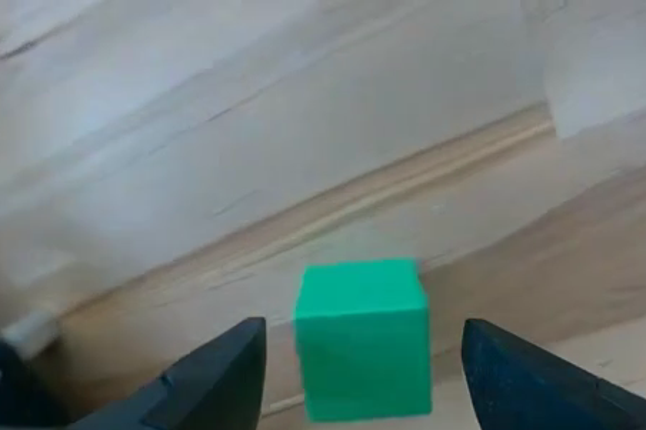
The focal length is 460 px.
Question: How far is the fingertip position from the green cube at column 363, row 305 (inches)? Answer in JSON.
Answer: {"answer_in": 0.5}

